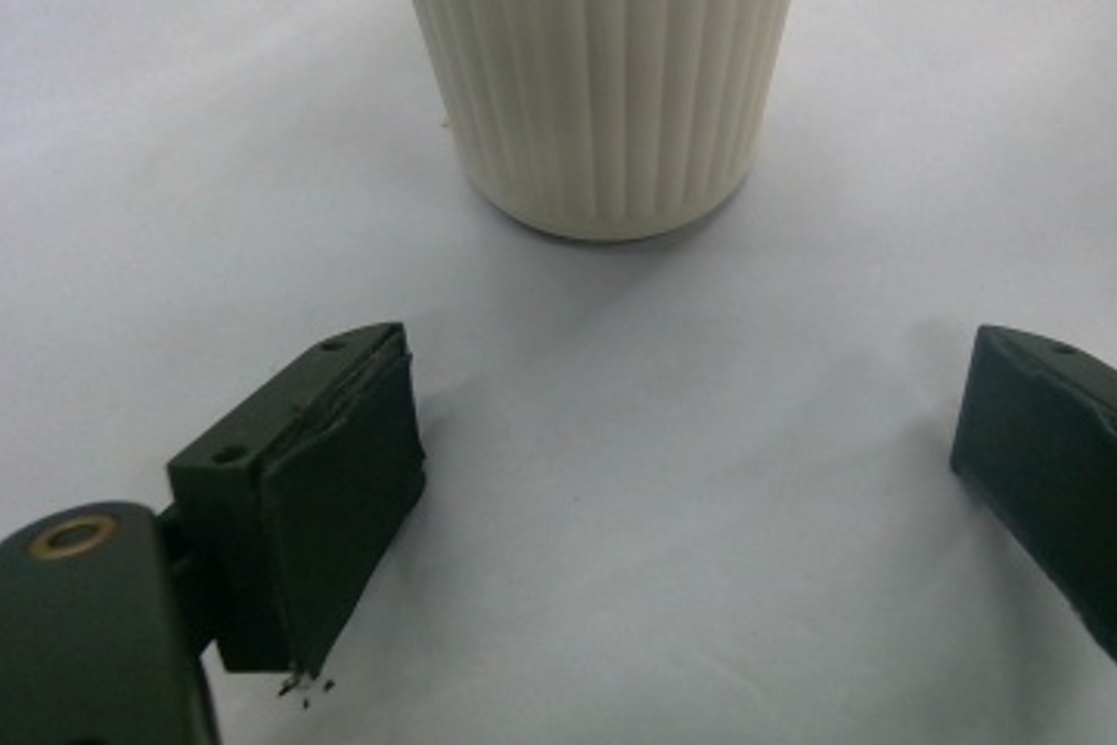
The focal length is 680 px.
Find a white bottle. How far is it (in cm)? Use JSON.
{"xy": [606, 91], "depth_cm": 9.0}
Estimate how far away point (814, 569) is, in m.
0.097
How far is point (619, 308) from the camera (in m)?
0.114
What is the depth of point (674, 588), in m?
0.096
